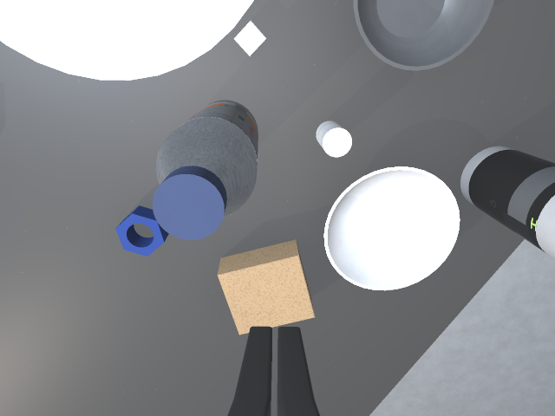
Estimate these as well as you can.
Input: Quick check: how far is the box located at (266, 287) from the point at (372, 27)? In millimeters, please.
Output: Straight line: 239 millimeters.
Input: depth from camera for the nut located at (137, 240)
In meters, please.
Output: 0.344 meters from the camera.
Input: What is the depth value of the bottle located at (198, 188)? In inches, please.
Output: About 5.9 inches.
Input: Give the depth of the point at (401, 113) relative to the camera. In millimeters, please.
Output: Looks like 321 millimeters.
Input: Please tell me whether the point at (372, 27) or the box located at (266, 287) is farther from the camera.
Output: The box located at (266, 287) is the farther one.
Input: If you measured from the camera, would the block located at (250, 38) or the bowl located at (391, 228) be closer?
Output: Going with the block.
